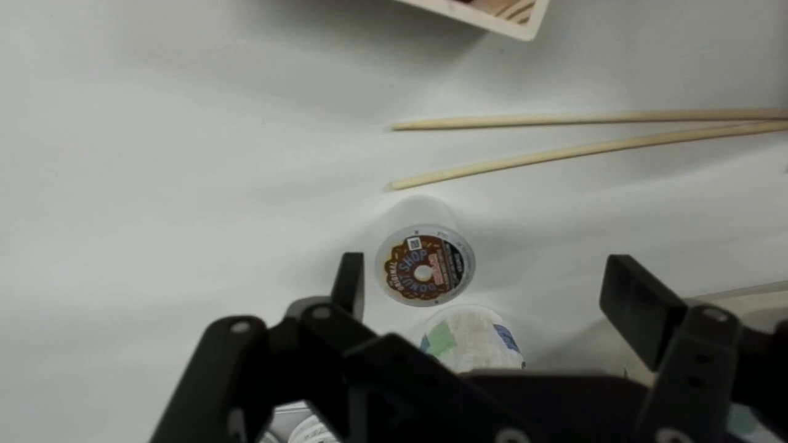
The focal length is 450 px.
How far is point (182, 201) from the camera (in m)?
0.25
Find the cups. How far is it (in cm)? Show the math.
Pixel: (471, 339)
Edges: (419, 341), (513, 335)
Apparent size = sqrt((513 - 419)^2 + (341 - 335)^2) = 94 px
True size: about 5.8 cm
Distance = focal length * true size / apparent size = 450 * 5.8 / 94 = 27.8 cm
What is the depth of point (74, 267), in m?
0.28
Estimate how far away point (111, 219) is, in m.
0.26
